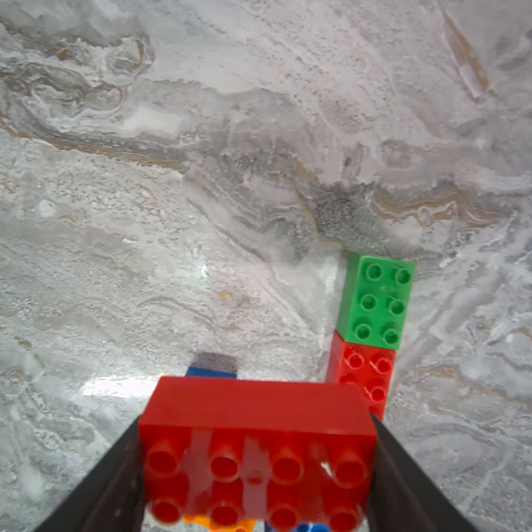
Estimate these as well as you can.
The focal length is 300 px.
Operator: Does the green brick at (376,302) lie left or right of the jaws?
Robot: right
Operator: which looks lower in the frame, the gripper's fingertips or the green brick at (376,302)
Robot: The gripper's fingertips
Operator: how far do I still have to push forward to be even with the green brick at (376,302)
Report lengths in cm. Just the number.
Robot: 7.4
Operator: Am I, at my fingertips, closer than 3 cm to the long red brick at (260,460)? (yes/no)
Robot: Yes
